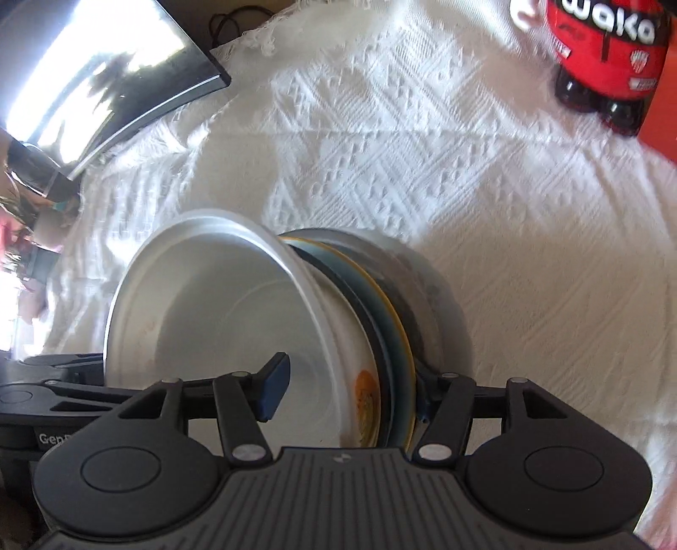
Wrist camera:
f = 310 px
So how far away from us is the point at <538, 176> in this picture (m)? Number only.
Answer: 0.186
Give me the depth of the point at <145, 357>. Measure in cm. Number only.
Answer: 13.3
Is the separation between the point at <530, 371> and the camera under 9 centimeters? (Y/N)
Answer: N
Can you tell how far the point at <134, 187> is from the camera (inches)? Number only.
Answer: 14.4
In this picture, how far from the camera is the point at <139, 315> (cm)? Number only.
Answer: 12.9
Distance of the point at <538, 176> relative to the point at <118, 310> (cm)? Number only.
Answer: 27.4
